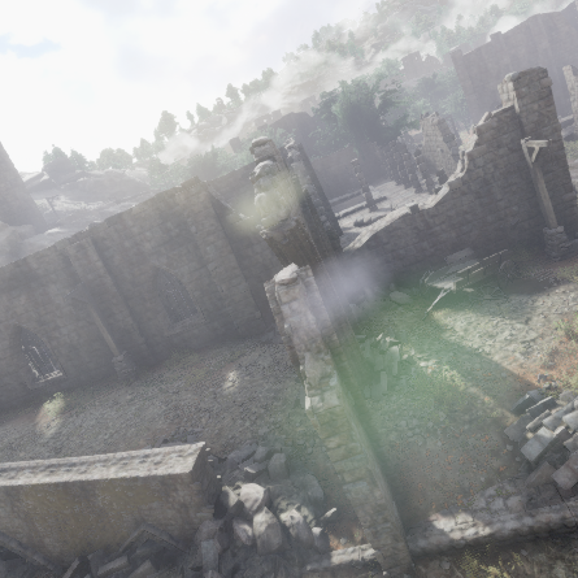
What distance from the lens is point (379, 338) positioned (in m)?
14.0

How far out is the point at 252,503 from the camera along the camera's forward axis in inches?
396

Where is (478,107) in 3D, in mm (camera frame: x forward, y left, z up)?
(52825, -25544, 24565)

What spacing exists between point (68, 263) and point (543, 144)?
1968cm

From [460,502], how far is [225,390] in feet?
28.2

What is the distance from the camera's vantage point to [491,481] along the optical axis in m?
9.14

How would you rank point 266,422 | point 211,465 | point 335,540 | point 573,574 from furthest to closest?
point 266,422, point 211,465, point 335,540, point 573,574

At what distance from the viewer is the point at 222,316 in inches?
763

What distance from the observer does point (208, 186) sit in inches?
700

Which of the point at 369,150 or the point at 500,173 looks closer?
the point at 500,173

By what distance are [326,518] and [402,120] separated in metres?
42.2

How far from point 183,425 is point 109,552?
4064mm

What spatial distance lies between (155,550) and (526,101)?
18.7 metres

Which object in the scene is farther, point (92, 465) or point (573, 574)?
point (92, 465)

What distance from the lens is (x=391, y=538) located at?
827 cm

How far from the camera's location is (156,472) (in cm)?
983

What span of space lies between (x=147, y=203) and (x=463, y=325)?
13383 mm

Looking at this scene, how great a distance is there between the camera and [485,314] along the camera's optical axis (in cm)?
1384

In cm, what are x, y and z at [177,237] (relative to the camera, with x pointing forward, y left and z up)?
(1824, 489, 238)

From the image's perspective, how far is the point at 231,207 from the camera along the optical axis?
18.1 m

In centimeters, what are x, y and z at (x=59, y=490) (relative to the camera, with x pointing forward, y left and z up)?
(1031, 528, -455)

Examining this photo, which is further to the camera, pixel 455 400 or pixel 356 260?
pixel 356 260

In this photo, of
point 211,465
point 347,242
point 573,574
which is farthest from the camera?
point 347,242
